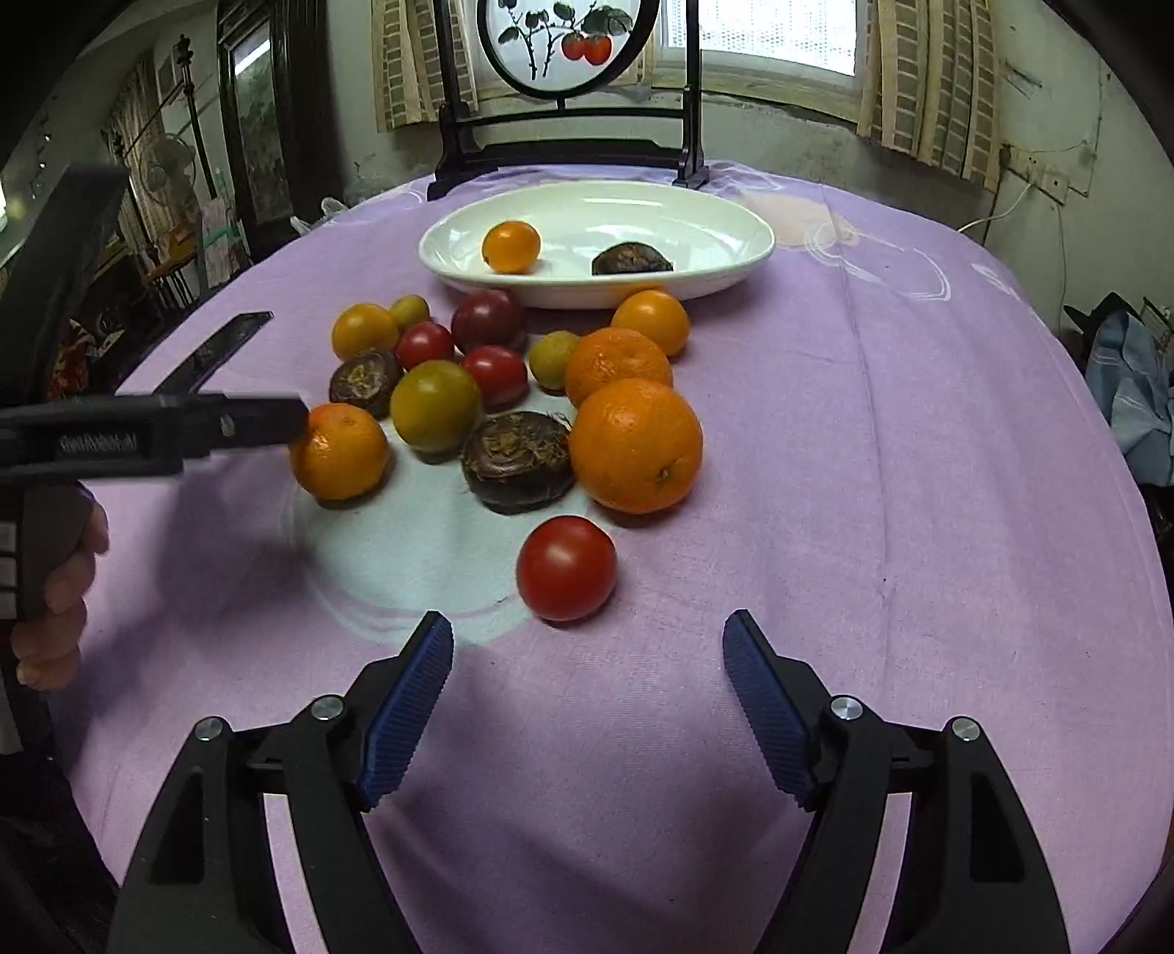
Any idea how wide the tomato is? 2.9 centimeters
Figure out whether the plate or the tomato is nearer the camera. the tomato
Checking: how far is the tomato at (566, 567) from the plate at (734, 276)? 19.7 centimeters
